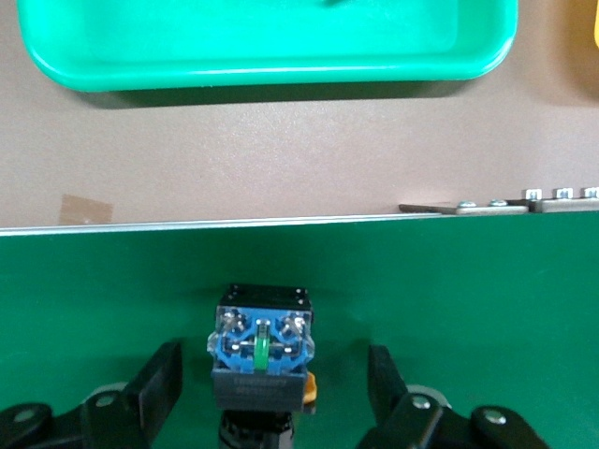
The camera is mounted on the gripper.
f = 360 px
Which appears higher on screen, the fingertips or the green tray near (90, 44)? the green tray near (90, 44)
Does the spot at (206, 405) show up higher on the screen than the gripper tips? no
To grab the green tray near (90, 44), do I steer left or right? left
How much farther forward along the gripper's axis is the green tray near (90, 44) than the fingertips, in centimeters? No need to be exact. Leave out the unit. 5
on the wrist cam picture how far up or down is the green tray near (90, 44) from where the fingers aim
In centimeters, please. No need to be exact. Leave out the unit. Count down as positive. -16
